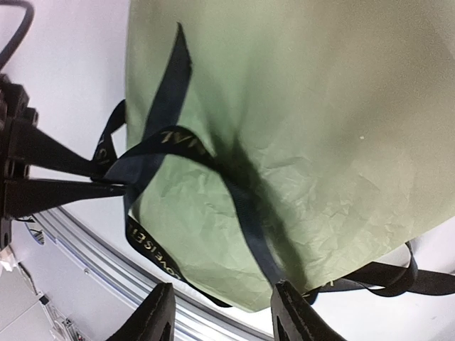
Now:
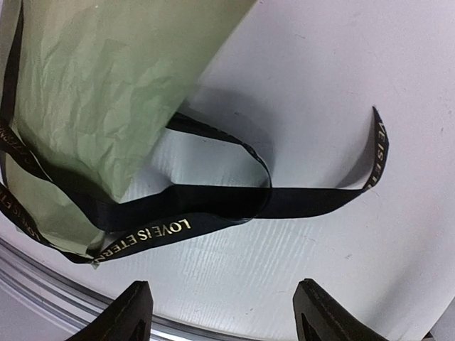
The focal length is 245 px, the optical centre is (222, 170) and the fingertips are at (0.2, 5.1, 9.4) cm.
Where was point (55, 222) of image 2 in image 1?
[210, 277]
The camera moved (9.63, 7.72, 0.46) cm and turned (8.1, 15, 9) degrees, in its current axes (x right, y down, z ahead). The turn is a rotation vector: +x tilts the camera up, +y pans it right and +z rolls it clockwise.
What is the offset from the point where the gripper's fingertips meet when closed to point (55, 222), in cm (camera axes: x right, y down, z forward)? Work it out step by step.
In image 1: (210, 277)
Lens distortion: significant, but it mostly cancels in the depth
With the camera's turn undone = (210, 277) rotated by (-8.1, -15, -9) degrees = (162, 333)
Disparity in y = 333 − 222 = 111 px
Pixels from centre = 333 − 170 = 163 px
Depth = (focal length × move down − pixels from centre × move ahead) / disparity = (245 × 7.72 − 163 × 0.46) / 111 = (1891.4 − 74.98) / 111 = 1816.42 / 111 = 16.4 cm
Right of the camera ≈ -13.5 cm
Down from the camera ≈ 4.2 cm
From the fingertips = (right, down, depth) − fingertips = (-13.5, 4.2, 16.4) − (0.2, 5.1, 9.4) = (-13.7, -0.9, 7.0) cm
If I closed now, would that point be between the fingertips? no
